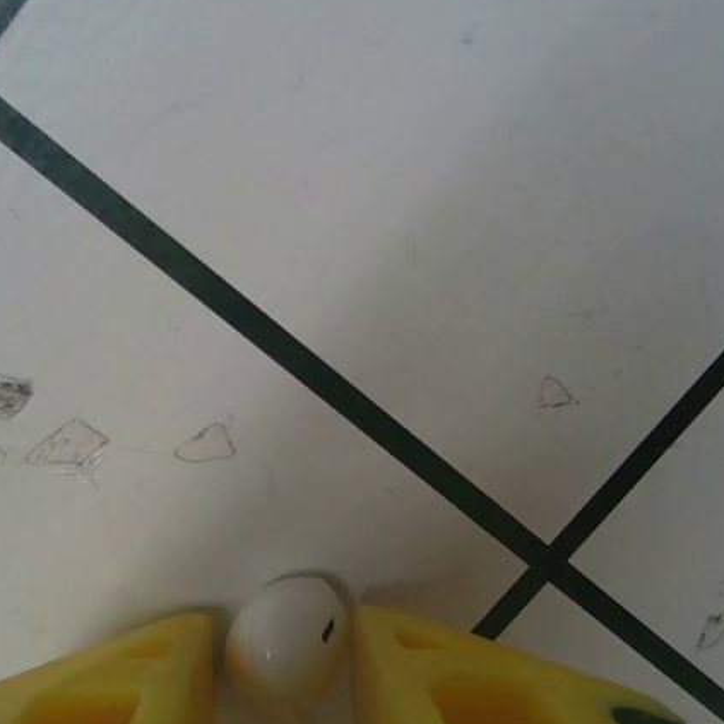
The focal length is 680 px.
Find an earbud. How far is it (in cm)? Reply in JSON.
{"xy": [284, 635], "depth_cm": 8.4}
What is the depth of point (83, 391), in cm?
8.5
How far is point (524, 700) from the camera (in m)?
0.068
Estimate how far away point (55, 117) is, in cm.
7.7
